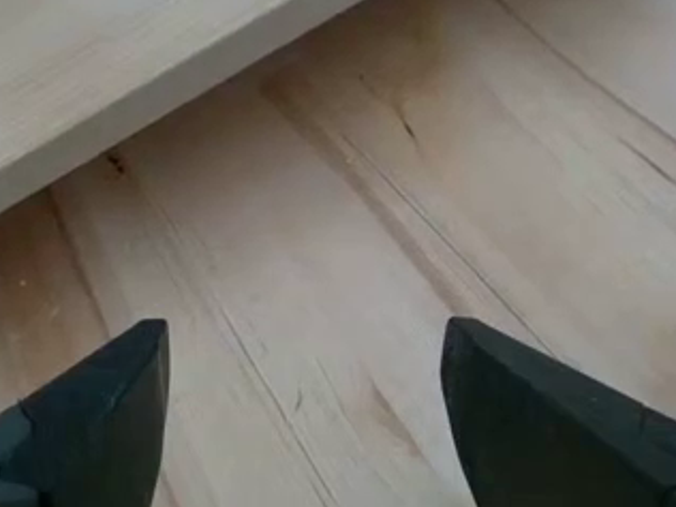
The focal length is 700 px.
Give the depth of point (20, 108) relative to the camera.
0.178 meters.
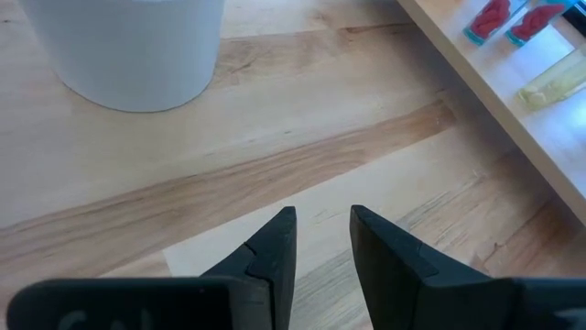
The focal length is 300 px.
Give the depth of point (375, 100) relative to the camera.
0.244 meters.
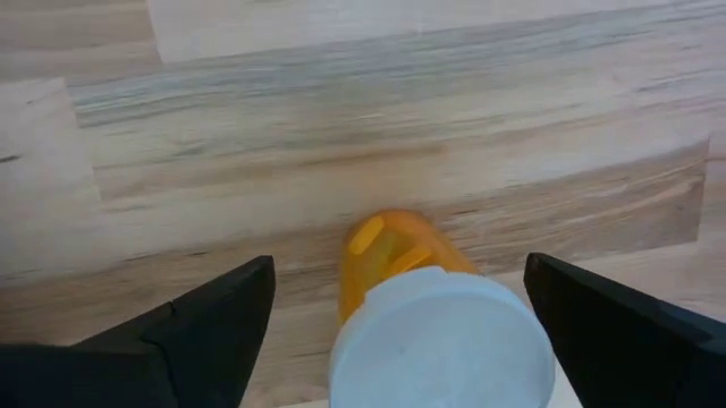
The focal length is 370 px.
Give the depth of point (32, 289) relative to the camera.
0.125 meters.
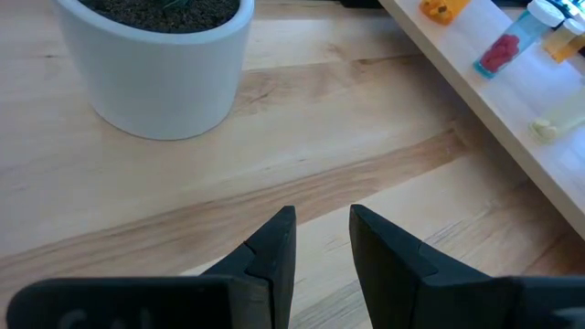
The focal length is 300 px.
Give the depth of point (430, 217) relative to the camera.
0.216 meters.
